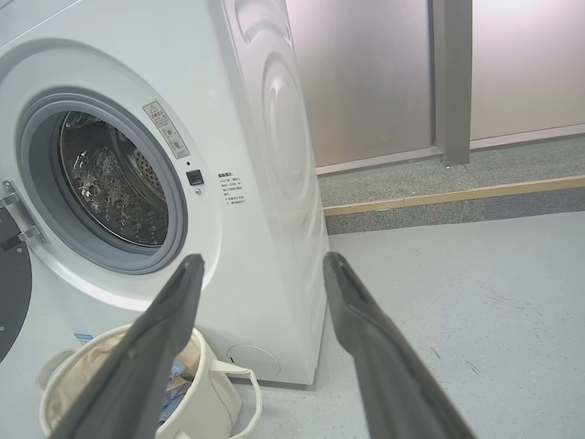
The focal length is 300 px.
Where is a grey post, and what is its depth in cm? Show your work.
Pixel: (450, 80)
Edges: (433, 83), (471, 82)
Size in pixels = √((471 - 433)² + (83 - 82)²) = 38 px
True size ≈ 12.5 cm
Distance = focal length · true size / size in pixels = 300 · 12.5 / 38 = 98.7 cm
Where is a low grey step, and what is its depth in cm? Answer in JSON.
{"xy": [424, 174], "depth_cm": 113.4}
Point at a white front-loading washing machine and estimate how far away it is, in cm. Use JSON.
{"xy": [265, 183], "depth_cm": 44.2}
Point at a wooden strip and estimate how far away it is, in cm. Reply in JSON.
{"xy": [485, 192], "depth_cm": 93.7}
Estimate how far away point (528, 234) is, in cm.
85.4
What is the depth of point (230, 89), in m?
0.363
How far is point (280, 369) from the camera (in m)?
0.581
